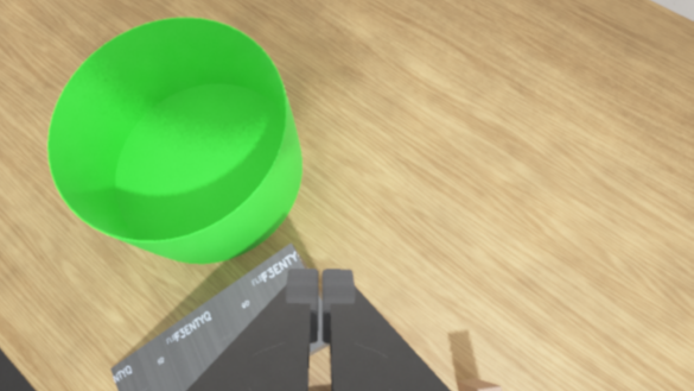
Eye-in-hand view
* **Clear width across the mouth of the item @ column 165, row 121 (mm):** 189
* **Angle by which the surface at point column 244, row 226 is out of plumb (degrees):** 1
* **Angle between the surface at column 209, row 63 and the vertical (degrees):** 1
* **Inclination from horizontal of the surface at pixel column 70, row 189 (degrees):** 90
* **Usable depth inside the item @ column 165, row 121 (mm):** 97
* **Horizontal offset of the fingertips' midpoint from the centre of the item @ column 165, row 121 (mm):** 202
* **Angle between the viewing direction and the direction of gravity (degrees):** 18
